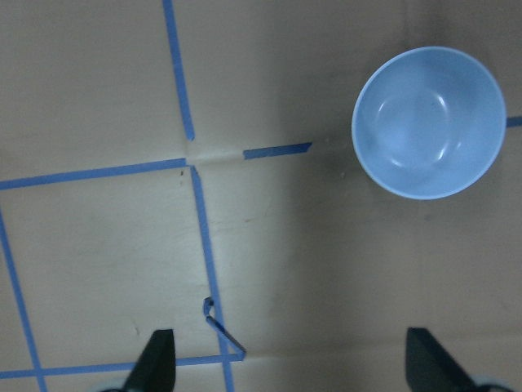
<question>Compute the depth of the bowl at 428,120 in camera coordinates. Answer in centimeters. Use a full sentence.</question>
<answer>Seen from the camera, the bowl at 428,120 lies at a depth of 38.6 cm.</answer>
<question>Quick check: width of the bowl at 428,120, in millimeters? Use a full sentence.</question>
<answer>The width across the bowl at 428,120 works out to 138 mm.</answer>
